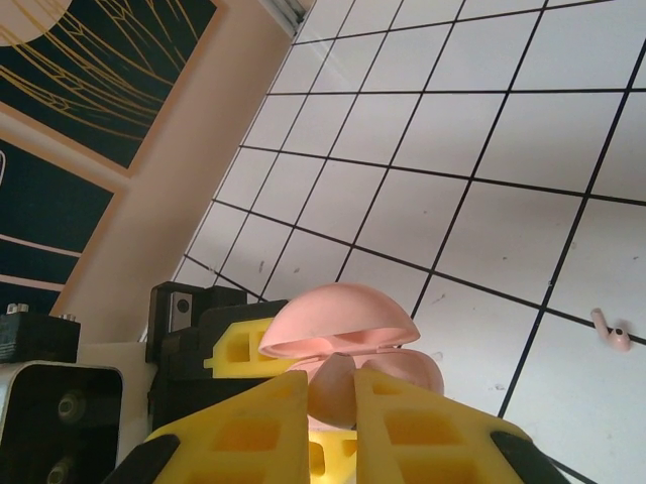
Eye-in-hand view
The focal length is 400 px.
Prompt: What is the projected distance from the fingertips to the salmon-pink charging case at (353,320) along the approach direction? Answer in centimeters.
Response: 1.6

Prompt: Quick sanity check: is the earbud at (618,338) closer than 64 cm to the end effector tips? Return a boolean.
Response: true

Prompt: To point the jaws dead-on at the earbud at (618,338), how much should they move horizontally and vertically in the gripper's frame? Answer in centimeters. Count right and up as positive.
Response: (19.7, -10.3)

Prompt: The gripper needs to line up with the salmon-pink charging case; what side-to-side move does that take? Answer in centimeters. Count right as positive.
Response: 0.6

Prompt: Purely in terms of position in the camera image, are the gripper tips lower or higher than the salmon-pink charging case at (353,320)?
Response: lower

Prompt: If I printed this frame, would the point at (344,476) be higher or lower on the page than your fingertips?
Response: lower

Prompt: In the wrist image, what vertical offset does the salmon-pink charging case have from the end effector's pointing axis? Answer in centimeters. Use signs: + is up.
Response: 0.9

